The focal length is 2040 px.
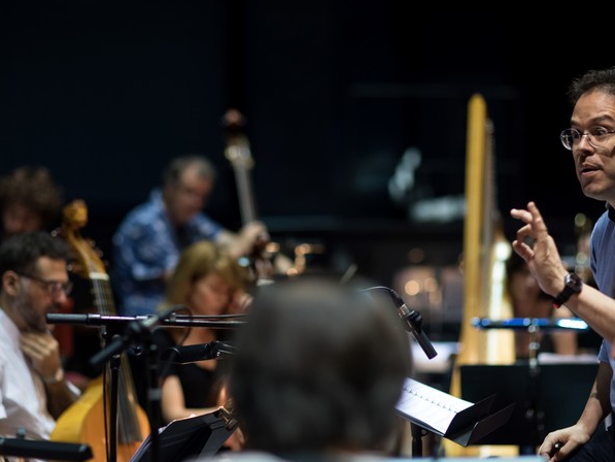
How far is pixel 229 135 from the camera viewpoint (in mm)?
13915

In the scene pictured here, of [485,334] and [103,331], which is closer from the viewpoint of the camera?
[103,331]

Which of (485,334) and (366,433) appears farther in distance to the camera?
(485,334)

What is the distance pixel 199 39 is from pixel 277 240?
2.18 meters

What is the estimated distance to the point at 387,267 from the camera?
16.3m

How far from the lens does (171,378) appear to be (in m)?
9.05

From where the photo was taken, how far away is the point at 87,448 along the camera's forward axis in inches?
169

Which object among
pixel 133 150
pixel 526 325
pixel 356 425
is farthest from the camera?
pixel 133 150

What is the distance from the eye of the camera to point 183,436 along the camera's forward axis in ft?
18.3

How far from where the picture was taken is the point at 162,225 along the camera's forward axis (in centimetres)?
1329

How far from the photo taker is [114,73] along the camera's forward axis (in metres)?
16.4

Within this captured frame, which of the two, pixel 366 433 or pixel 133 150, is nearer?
pixel 366 433

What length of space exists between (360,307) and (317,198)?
13.7m

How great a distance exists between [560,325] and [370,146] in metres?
9.97

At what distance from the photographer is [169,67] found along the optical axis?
54.7 ft

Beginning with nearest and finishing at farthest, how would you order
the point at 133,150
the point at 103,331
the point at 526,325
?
1. the point at 103,331
2. the point at 526,325
3. the point at 133,150

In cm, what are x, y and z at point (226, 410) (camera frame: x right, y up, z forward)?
(-24, -52, 591)

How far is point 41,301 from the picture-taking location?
7.79 meters

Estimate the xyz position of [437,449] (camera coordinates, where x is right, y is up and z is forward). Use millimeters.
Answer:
(516, -865, 8084)

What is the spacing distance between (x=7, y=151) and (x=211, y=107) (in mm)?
1901

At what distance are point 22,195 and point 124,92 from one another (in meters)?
4.67

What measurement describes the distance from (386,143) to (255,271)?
672 cm

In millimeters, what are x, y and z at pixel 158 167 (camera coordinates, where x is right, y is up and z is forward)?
(-1222, 518, 16657)
